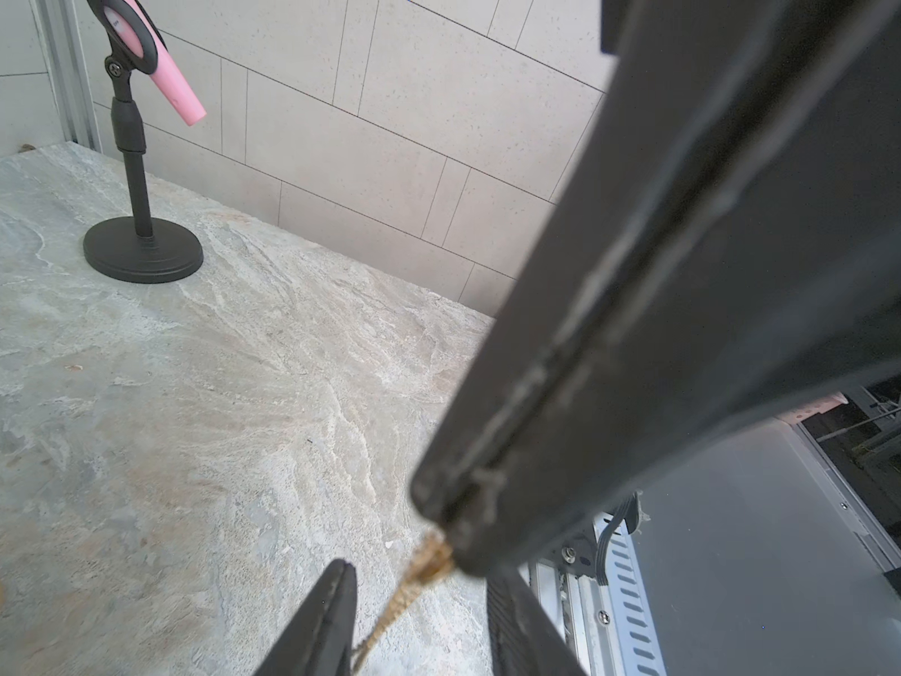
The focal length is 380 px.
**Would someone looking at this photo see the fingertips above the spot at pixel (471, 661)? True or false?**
True

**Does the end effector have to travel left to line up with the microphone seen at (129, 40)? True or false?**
True

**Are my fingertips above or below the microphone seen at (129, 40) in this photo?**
Below

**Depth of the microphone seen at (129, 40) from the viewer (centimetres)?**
31

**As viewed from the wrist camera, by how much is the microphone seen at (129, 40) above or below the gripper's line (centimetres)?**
16 up

